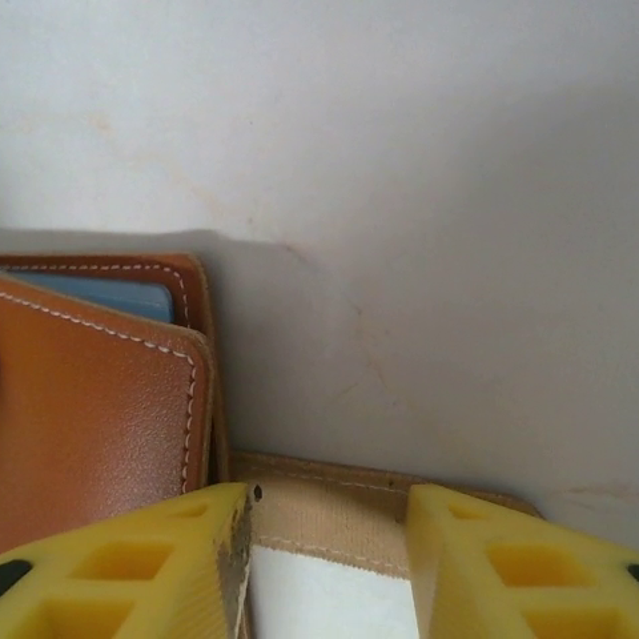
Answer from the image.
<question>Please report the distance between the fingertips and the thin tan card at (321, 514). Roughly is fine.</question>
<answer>roughly 8mm</answer>
